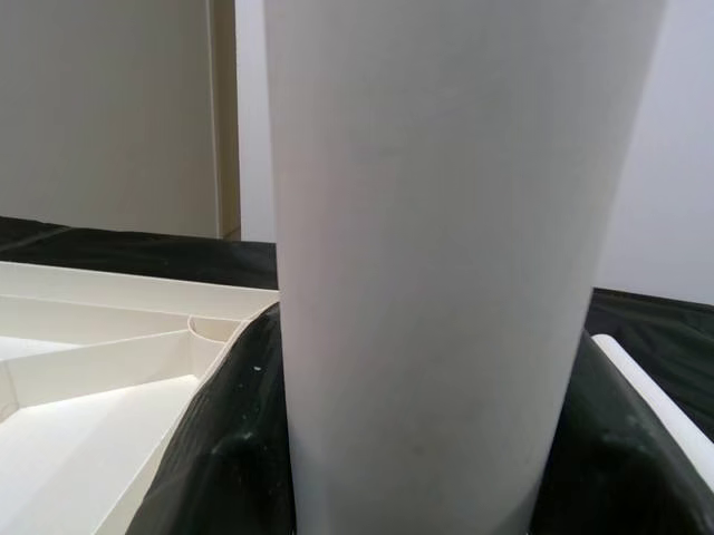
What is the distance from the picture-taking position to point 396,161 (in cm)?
5.0

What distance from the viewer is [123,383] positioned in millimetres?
253

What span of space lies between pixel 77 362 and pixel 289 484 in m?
0.230

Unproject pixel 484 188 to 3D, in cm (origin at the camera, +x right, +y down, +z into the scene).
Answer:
(1.4, -0.8, 5.0)

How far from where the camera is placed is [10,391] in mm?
230

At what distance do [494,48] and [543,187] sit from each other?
0.016 m

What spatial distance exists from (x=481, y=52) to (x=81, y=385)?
271mm

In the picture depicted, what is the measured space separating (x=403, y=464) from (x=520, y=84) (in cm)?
4.5

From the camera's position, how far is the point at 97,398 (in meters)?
0.244

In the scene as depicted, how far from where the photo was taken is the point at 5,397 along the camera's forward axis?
22.8cm

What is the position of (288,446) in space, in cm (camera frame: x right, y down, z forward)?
(-1.0, 2.6, 6.2)

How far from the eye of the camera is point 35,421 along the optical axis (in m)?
0.225

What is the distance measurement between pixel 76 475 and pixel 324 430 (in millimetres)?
197

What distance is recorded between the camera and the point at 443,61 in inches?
1.79

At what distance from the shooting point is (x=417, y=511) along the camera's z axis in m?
0.057

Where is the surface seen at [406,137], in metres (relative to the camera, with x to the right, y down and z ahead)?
(0.005, -0.013, 0.049)

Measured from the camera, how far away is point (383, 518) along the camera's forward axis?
58 millimetres
